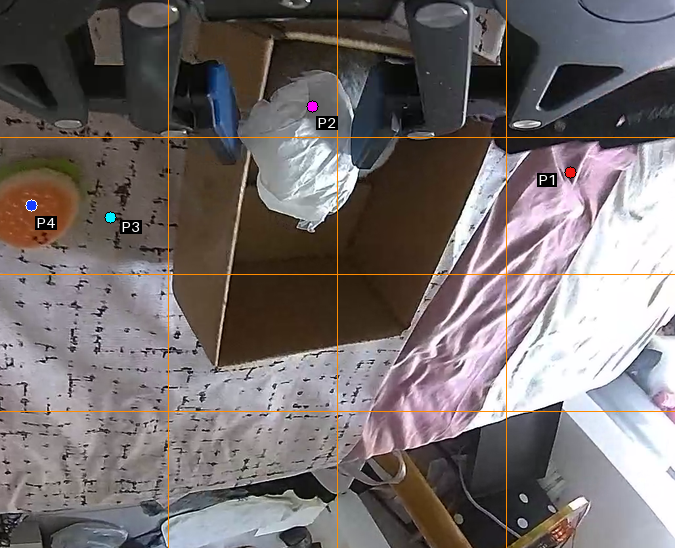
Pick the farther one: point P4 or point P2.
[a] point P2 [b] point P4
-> b
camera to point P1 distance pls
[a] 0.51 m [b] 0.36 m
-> a
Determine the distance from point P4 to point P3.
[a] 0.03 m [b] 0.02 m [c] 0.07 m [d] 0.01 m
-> c
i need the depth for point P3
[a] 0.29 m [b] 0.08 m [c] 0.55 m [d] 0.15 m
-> a
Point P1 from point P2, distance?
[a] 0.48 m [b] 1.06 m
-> a
